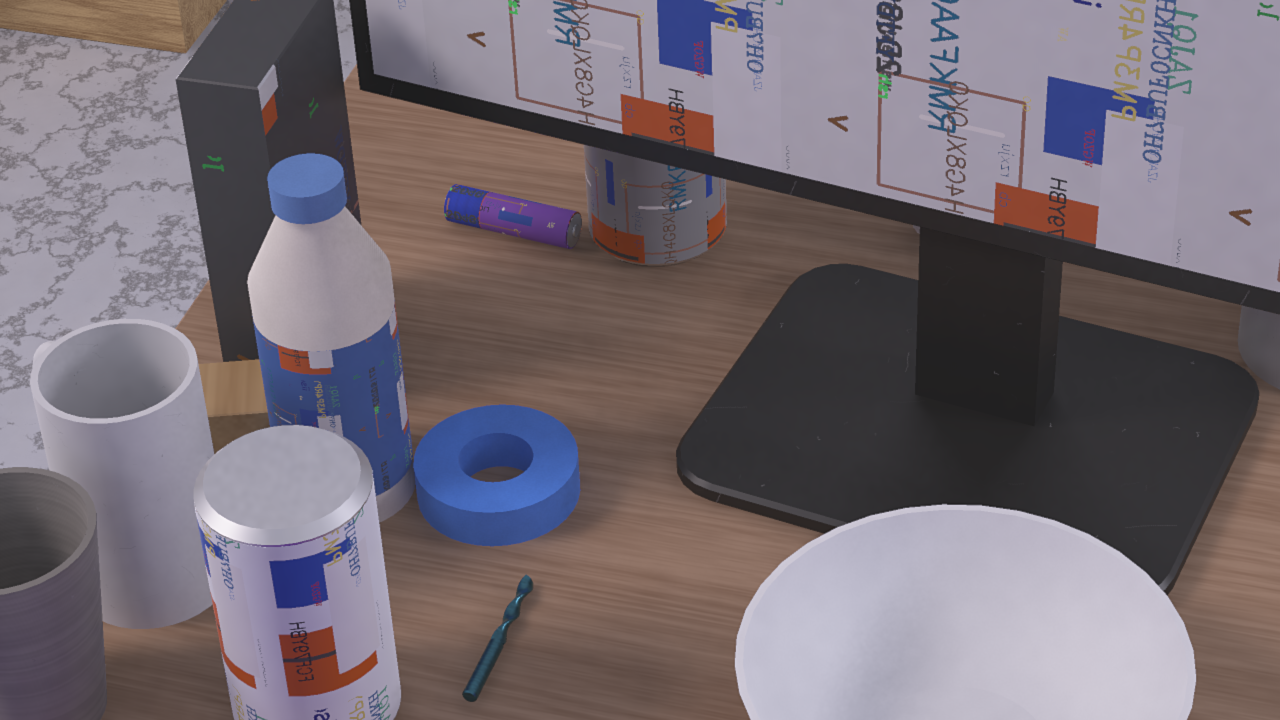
the battery at column 513, row 216 camera range: 133.8 centimeters.
lens-to-mug at column 132, row 459 distance: 109.4 centimeters.
the can at column 298, row 577 observed depth: 102.2 centimeters.
true distance the can at column 298, row 577 to the spot at pixel column 662, row 108: 28.0 centimeters.
Euclidean the mug at column 132, row 459–the battery at column 513, row 216: 29.9 centimeters.
the spot at pixel column 197, row 425 z-depth: 111.2 centimeters.
